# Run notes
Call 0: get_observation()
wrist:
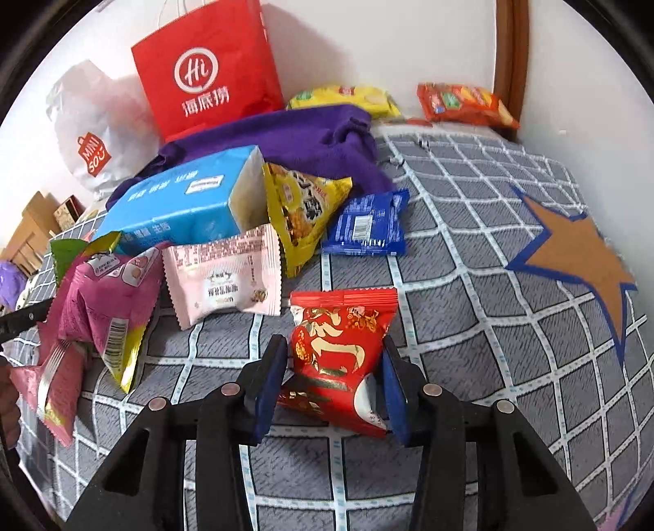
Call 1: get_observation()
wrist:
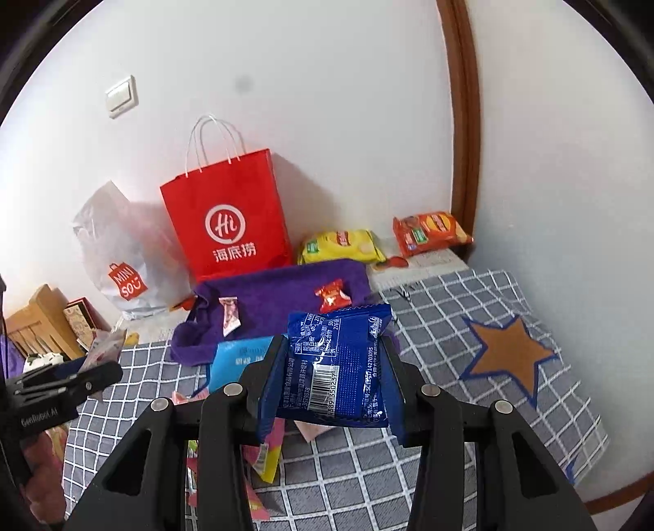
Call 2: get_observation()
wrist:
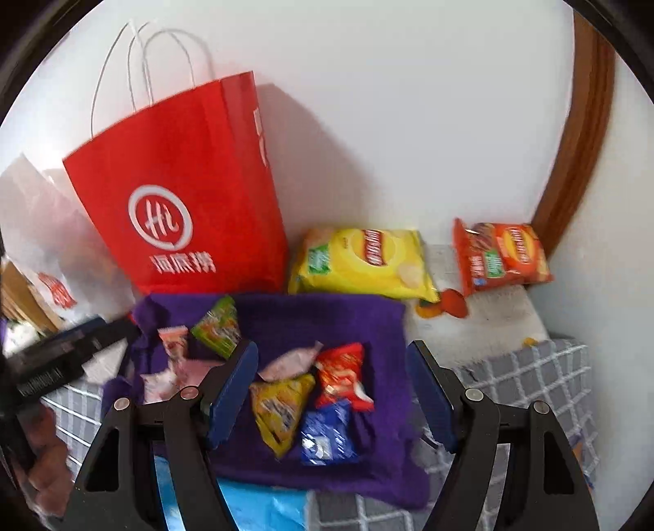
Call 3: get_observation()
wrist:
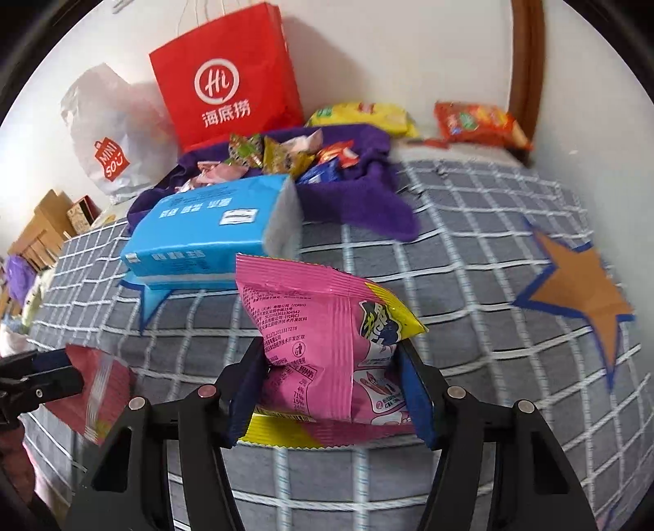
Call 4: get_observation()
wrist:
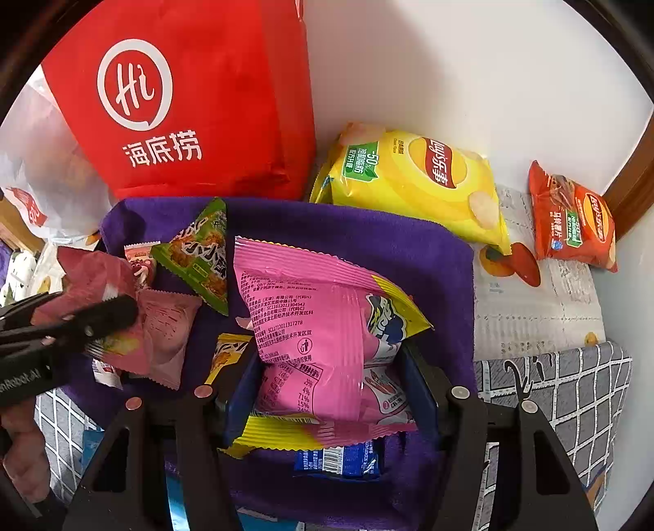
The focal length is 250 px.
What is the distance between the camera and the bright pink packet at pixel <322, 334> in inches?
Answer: 3.4 in
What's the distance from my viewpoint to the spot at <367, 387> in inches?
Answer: 3.5 in
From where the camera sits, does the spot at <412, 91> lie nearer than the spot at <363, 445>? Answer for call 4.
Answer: No
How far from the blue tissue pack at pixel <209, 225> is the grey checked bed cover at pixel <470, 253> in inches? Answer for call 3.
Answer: 8.1 in
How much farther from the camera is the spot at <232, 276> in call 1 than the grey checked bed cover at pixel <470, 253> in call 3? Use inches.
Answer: 13.0 in
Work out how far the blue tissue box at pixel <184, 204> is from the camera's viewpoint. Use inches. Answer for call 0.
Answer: 5.3 in
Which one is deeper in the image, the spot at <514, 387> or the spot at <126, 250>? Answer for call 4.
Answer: The spot at <126, 250>
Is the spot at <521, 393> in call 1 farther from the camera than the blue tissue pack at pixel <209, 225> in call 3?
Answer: Yes
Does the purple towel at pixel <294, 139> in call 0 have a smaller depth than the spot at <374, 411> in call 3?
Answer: No
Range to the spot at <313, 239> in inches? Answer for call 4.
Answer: 7.5 in
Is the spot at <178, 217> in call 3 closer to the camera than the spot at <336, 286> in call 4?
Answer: No
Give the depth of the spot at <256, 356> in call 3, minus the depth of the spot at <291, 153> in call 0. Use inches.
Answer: -3.9 in
